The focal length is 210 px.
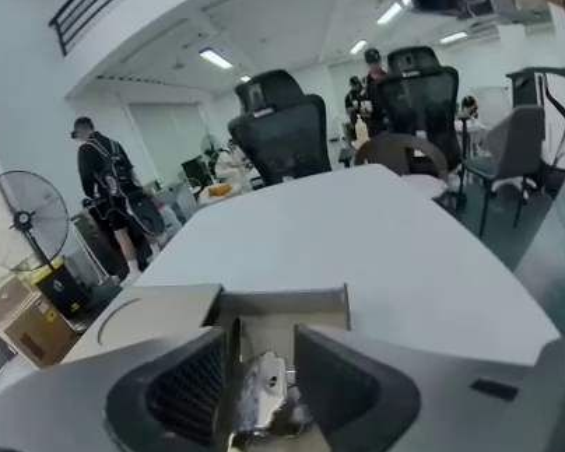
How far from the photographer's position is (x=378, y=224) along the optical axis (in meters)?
0.35

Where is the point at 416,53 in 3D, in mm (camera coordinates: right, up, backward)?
(956, 1164, -1093)

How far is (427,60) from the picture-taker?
1.07 metres

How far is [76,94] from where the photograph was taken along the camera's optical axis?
5.891 ft

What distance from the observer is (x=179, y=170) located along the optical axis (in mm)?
4357

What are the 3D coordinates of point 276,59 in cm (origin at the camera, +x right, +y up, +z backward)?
(-6.2, 414.9, -442.3)

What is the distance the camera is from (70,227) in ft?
4.93

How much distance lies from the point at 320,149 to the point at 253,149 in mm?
351

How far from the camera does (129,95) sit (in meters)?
2.83

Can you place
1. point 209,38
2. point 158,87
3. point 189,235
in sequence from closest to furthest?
point 189,235 < point 209,38 < point 158,87

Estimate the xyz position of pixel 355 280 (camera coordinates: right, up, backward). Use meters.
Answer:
(0.096, -0.071, -0.268)

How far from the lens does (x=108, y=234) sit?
1.63 m

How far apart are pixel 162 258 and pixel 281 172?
2.755 ft

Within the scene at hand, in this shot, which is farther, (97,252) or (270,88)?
(97,252)

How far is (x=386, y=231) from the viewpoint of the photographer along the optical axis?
32.9 centimetres

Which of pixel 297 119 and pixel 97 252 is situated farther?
pixel 97 252

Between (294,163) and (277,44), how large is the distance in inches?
167.12

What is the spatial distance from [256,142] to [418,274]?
0.98 metres

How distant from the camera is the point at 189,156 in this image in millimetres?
4810

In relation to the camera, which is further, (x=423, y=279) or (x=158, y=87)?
(x=158, y=87)

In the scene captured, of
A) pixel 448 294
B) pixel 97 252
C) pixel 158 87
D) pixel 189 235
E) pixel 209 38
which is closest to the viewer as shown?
pixel 448 294

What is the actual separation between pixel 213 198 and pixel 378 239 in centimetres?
375.3

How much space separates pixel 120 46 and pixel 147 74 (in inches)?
66.20
